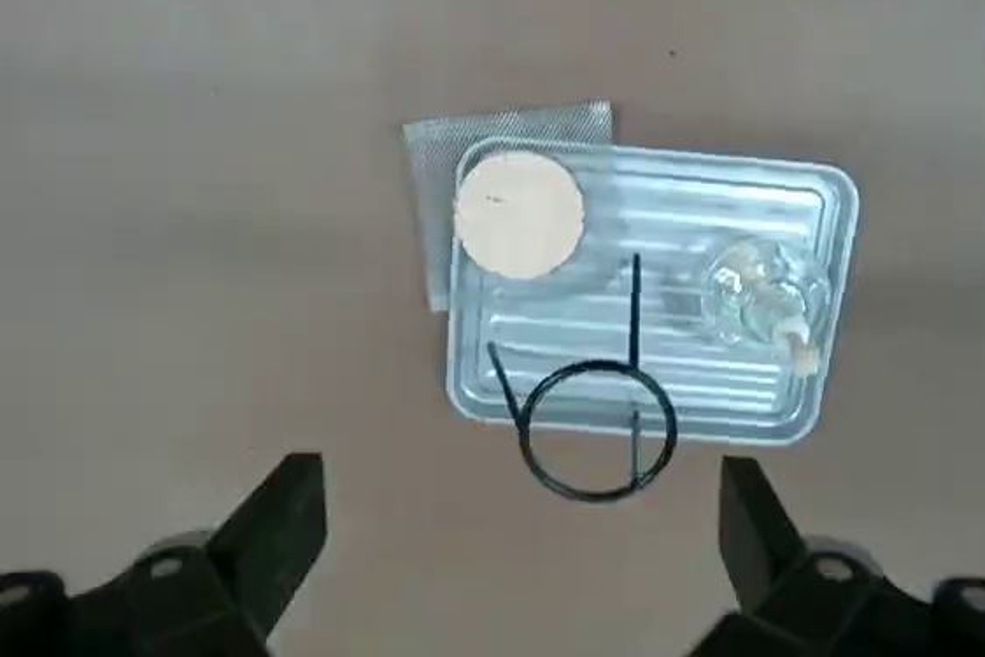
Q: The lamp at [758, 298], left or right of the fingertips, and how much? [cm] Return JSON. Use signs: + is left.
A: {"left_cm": -13.4}
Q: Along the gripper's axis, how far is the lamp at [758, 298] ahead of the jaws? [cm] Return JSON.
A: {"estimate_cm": 30.3}
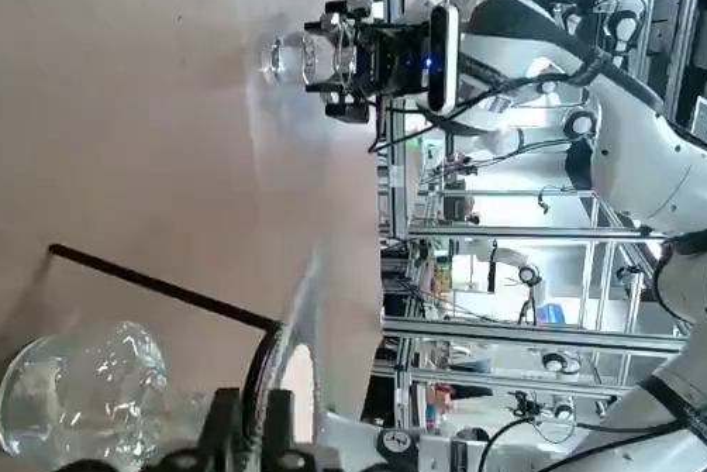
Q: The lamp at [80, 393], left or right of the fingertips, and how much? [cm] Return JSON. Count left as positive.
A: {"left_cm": 8.3}
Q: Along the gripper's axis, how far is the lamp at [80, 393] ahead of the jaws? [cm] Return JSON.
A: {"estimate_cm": 7.6}
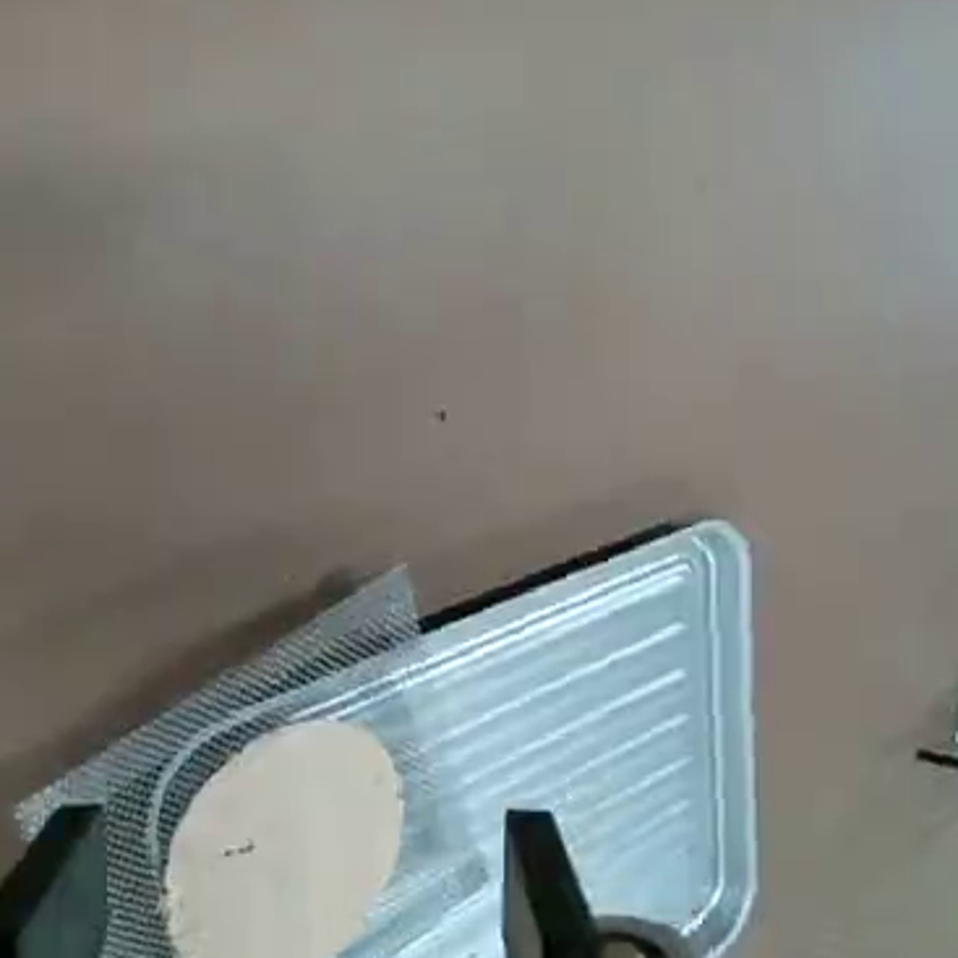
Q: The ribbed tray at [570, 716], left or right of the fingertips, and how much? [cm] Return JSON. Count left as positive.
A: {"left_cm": -8.1}
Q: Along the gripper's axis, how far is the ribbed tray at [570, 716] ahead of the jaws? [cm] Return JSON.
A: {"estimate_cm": 21.3}
